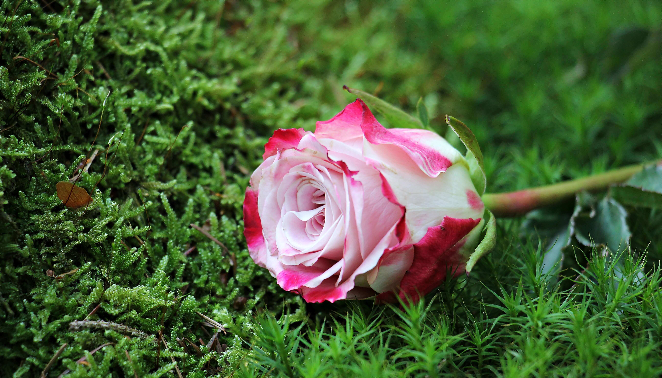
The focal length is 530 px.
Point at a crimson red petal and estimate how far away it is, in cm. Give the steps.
Position in the image: (434, 259)
Edge pixels: (392, 301), (468, 219)
Size in the image = sqrt((468 - 392)^2 + (301 - 219)^2) = 112 px
True size: about 2.8 cm
Distance from the camera = focal length * true size / size in the image = 530 * 2.8 / 112 = 13.2 cm
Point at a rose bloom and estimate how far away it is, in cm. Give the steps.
Position in the image: (361, 209)
Edge pixels: (243, 207), (482, 213)
Size in the image = sqrt((482 - 243)^2 + (213 - 207)^2) = 239 px
True size: about 5.9 cm
Distance from the camera = focal length * true size / size in the image = 530 * 5.9 / 239 = 13.1 cm
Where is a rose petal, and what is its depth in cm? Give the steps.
Position in the image: (422, 189)
Edge pixels: (365, 154), (480, 217)
Size in the image = sqrt((480 - 365)^2 + (217 - 154)^2) = 131 px
True size: about 3.2 cm
Distance from the camera = focal length * true size / size in the image = 530 * 3.2 / 131 = 12.9 cm
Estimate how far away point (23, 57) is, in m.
0.147
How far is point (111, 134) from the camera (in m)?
0.164
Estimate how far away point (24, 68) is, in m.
0.151
